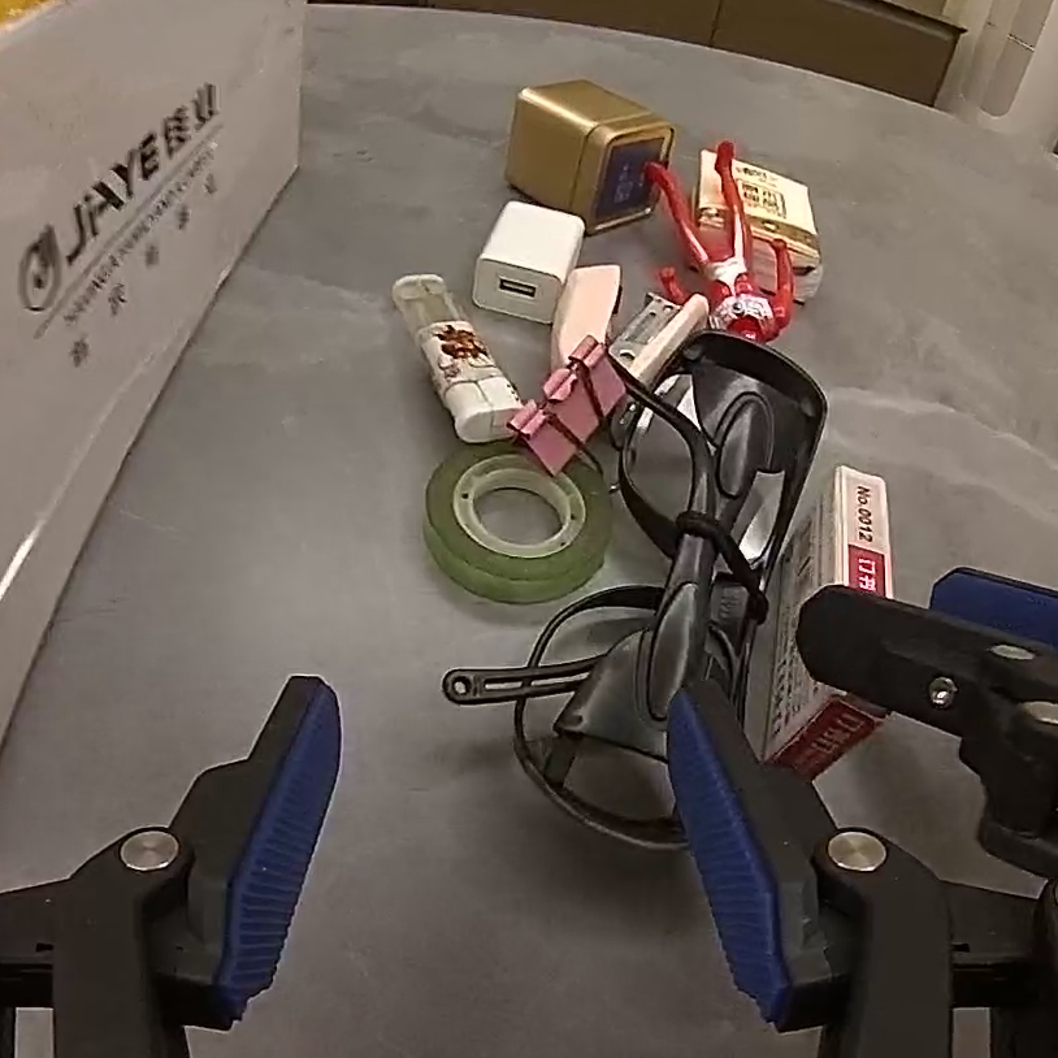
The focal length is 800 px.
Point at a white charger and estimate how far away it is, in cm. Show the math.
Location: (534, 245)
Endpoints: (484, 246), (569, 275)
Span in pixels = √((569 - 484)² + (275 - 246)²) = 90 px
Real span ≈ 3.0 cm
Depth = focal length · real span / span in pixels = 800 · 3.0 / 90 = 26.7 cm
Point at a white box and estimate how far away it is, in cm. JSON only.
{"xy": [844, 538], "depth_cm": 16.7}
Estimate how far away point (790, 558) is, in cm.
19.4
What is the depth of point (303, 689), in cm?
11.0
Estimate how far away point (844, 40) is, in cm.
138.7
